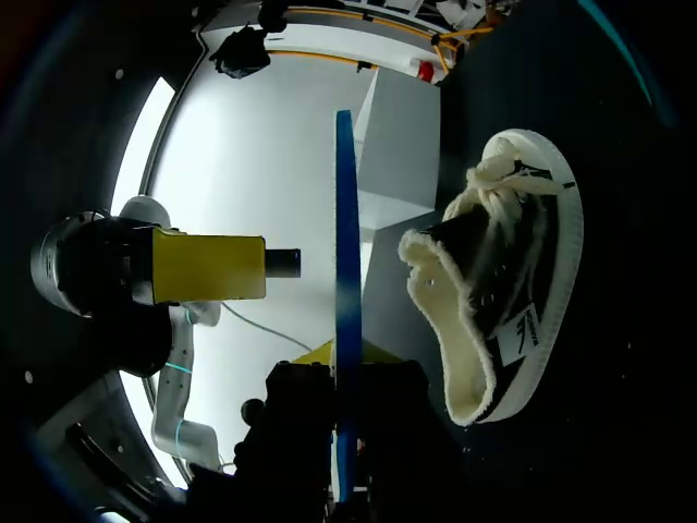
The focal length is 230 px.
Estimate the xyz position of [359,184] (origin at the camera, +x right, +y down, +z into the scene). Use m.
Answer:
(0.016, -0.115, 0.345)

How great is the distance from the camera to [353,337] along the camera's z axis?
0.07 meters

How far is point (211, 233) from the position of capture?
1533mm

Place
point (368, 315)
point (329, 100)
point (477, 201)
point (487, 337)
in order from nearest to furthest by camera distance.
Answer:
point (487, 337) → point (477, 201) → point (368, 315) → point (329, 100)

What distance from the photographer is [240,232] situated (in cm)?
149.7

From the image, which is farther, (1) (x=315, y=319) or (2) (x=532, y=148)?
(1) (x=315, y=319)

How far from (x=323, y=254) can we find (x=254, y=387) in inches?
49.45

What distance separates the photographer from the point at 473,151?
0.26 metres

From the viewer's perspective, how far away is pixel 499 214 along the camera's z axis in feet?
0.38

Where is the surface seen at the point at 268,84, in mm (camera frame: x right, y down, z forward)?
(-670, -1438, 1408)

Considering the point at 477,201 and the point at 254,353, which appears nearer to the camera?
the point at 477,201

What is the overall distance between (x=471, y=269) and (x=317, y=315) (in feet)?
5.24

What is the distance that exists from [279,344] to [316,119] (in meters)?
1.71

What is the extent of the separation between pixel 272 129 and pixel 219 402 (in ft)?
7.68

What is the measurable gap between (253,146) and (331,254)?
1.00 metres

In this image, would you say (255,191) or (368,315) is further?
(255,191)

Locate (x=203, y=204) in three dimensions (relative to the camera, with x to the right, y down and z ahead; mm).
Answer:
(-1091, -406, 1431)

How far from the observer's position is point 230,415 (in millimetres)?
1552

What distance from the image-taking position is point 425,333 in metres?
0.33

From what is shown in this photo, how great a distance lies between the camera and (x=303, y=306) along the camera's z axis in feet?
5.27

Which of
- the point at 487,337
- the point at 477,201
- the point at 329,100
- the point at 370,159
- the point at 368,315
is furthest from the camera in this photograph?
the point at 329,100

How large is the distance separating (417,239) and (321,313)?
1.57 metres

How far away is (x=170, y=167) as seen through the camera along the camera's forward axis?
134.8 cm
